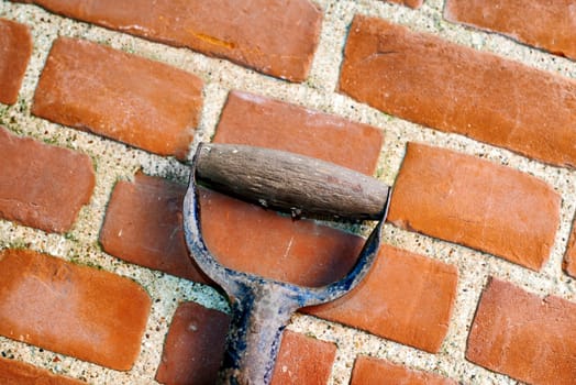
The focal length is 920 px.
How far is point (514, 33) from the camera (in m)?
0.577
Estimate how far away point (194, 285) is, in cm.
56.1
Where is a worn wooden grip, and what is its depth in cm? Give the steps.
Position in the image: (290, 183)
Endpoints: (196, 161), (385, 202)
Size in pixels = sqrt((385 - 196)^2 + (202 - 161)^2) = 193 px
Real size: about 11.2 cm
Depth = focal length * real size / size in pixels = 920 * 11.2 / 193 = 53.4 cm
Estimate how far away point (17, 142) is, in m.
0.565
